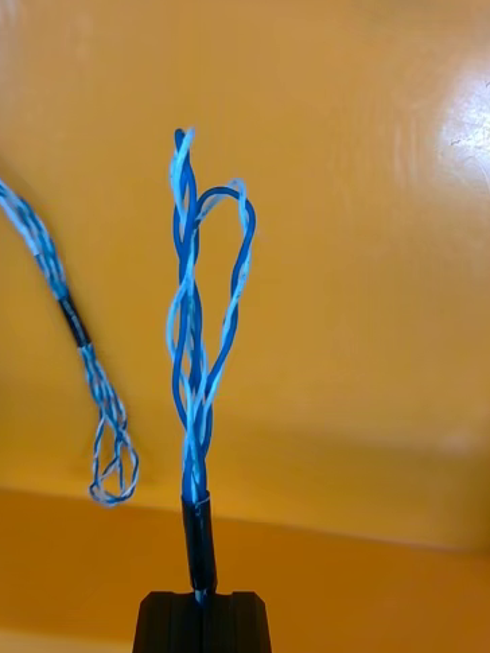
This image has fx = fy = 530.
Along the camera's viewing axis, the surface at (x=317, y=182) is 7.4 inches out.
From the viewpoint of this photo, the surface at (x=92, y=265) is 7.4 inches away.
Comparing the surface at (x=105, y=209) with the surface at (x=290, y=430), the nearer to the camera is the surface at (x=105, y=209).
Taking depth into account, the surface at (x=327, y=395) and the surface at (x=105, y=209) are 4.4 inches apart.
